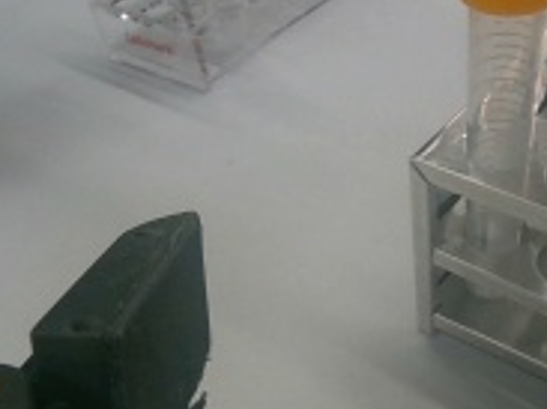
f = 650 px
[request] Which is closest to the camera between the surface at (x=141, y=308) and the surface at (x=270, y=82)?
a. the surface at (x=270, y=82) b. the surface at (x=141, y=308)
[reply] b. the surface at (x=141, y=308)
[request] For this image, determine the depth of the surface at (x=4, y=395).
a. 0.071m b. 0.039m c. 0.022m
[reply] a. 0.071m
[request] From where the camera is, is the surface at (x=476, y=374) the more distant one compared to the surface at (x=318, y=138)?
a. No b. Yes
[reply] a. No
